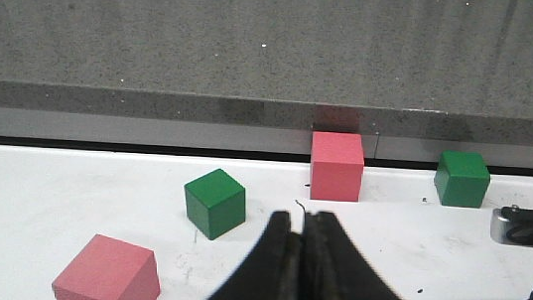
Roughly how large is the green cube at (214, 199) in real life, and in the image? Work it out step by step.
Actual size ~ 6.6 cm
Edge pixels: (202, 175), (229, 230)
Size in pixels = sqrt((229 - 202)**2 + (230 - 175)**2) = 61 px
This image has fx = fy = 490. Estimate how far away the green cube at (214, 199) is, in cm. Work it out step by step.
Distance from the camera = focal length * actual size / size in pixels = 490 * 6.6 / 61 = 53.0 cm
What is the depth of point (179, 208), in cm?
56.4
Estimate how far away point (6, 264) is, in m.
0.482
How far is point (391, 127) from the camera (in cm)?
61.2
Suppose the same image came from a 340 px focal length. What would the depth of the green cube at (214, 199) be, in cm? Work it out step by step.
Distance from the camera = focal length * actual size / size in pixels = 340 * 6.6 / 61 = 36.8 cm
